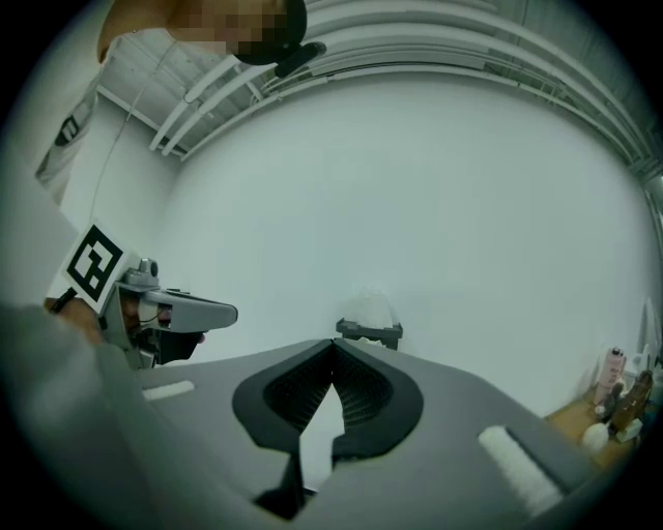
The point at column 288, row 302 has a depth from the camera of 52 cm.
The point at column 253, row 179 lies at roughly 72 cm from the camera.
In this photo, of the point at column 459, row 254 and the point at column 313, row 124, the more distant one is the point at column 313, row 124.
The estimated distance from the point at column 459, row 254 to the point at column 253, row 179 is 95 cm.
